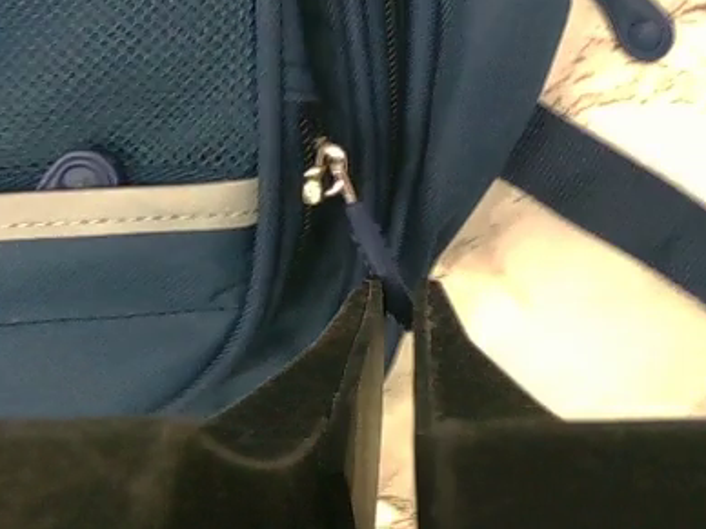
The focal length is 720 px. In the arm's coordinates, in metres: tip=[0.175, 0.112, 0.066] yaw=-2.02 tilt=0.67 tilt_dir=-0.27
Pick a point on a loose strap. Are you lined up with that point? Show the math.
Loose strap: pixel (701, 257)
Where the gripper would land if lowered vertically: (418, 276)
Gap right in the image ≈ 0.070 m
Gap up in the image ≈ -0.004 m
Image right, in the arm's axes = (cos(yaw), sin(yaw)) = (cos(-2.02), sin(-2.02)) = (-0.434, -0.901)
Image up, in the arm's axes = (-sin(yaw), cos(yaw)) = (0.901, -0.434)
Move = gap right * image right + gap up * image up = 0.070 * (-0.434, -0.901) + (-0.004) * (0.901, -0.434) = (-0.034, -0.061) m
Target = tip + move = (0.175, 0.112) + (-0.034, -0.061) = (0.141, 0.051) m
Length of the move = sqrt((-0.034)^2 + (-0.061)^2) = 0.070 m
Lined up (within 0.02 m)? 0.070 >= 0.02, so no
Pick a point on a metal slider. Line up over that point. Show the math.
Metal slider: pixel (326, 179)
Where the gripper would land if lowered vertically: (418, 276)
Gap right in the image ≈ -0.016 m
Gap up in the image ≈ 0.026 m
Image right, in the arm's axes = (cos(yaw), sin(yaw)) = (cos(-2.02), sin(-2.02)) = (-0.434, -0.901)
Image up, in the arm's axes = (-sin(yaw), cos(yaw)) = (0.901, -0.434)
Move = gap right * image right + gap up * image up = -0.016 * (-0.434, -0.901) + 0.026 * (0.901, -0.434) = (0.030, 0.003) m
Target = tip + move = (0.175, 0.112) + (0.030, 0.003) = (0.205, 0.115) m
Length of the move = sqrt(0.030^2 + 0.003^2) = 0.030 m
Lined up before moving (within 0.02 m)? 0.030 >= 0.02, so no
